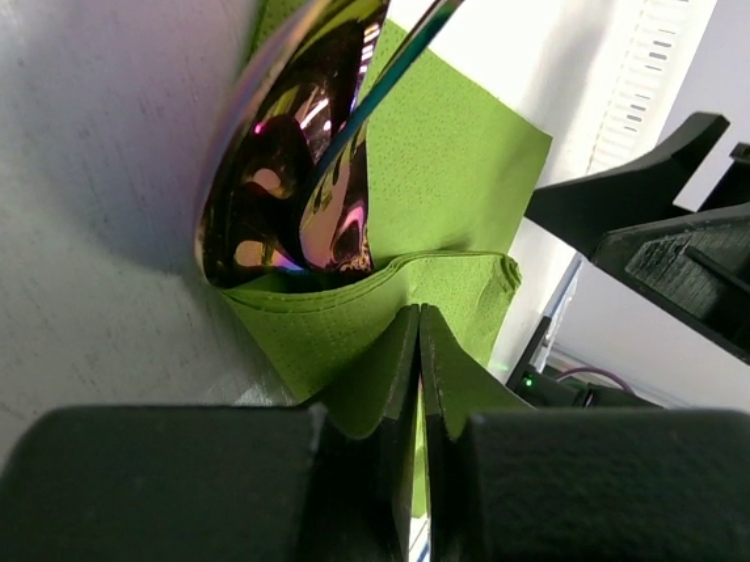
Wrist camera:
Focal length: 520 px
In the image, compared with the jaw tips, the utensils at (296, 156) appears higher.
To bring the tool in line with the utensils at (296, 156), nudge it left.
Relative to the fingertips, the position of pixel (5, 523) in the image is lower.
